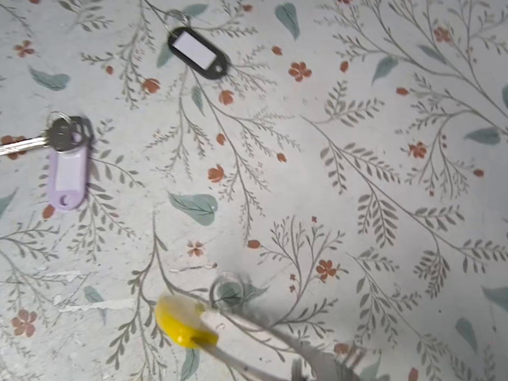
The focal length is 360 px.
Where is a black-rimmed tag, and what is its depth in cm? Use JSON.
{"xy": [188, 45], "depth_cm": 26.5}
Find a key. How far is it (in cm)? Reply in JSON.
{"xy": [57, 136], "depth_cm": 23.2}
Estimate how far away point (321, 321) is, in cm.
23.4
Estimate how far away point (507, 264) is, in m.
0.264
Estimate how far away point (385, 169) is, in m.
0.268
